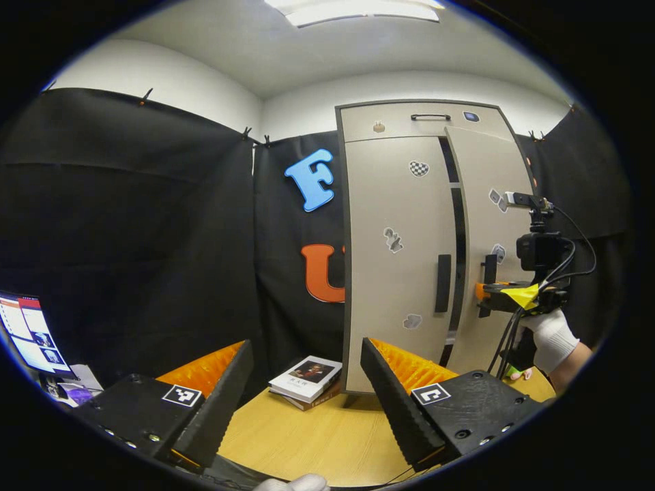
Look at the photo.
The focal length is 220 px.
### What depth would a depth sensor at the camera report for the spot at [315, 110]? No need to be exact.
around 1.40m

### the depth at the spot at [191, 354]? No need to be exact.
around 0.67m

### Determine whether the spot at [473, 345] or the spot at [160, 224] is closer to the camera.
the spot at [473, 345]

### Is the distance from the camera to the spot at [403, 318] smaller than the distance from the camera to the spot at [295, 245]? Write 1 for yes and 0 for no.
1

